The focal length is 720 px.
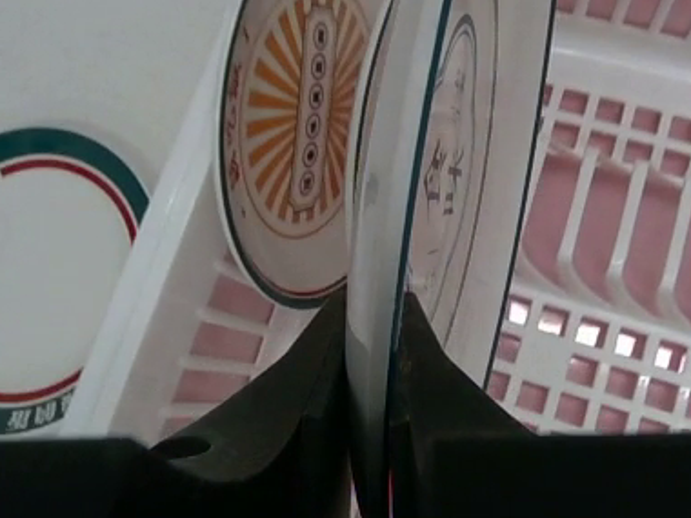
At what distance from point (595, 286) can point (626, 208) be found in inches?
1.75

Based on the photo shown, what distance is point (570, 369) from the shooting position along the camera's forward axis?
0.355 metres

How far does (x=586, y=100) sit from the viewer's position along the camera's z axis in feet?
1.253

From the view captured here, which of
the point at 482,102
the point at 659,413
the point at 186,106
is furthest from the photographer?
the point at 186,106

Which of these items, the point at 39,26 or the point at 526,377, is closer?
the point at 526,377

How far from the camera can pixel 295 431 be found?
8.1 cm

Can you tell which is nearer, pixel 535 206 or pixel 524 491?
pixel 524 491

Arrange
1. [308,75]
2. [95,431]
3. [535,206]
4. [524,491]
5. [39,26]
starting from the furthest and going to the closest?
[39,26]
[535,206]
[308,75]
[95,431]
[524,491]

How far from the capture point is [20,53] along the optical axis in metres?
0.469

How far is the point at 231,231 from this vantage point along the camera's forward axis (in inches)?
10.06

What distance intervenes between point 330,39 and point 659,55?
0.189m

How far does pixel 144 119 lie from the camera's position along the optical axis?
44.4cm

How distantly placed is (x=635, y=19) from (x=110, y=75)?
0.313 meters

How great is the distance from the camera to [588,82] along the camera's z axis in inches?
15.07

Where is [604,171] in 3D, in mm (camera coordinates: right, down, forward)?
(139, -47, 373)

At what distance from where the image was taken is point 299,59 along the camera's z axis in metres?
0.289

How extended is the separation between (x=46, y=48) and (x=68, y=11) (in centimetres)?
2.8

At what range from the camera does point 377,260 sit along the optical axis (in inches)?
3.97

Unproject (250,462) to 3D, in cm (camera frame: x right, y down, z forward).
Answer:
(-0.9, 1.9, 7.0)

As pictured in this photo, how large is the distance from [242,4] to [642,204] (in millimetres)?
235

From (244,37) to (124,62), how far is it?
9.24 inches

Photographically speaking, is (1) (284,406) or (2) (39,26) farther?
(2) (39,26)

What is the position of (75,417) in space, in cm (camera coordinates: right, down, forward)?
(-9.2, 5.4, 25.7)
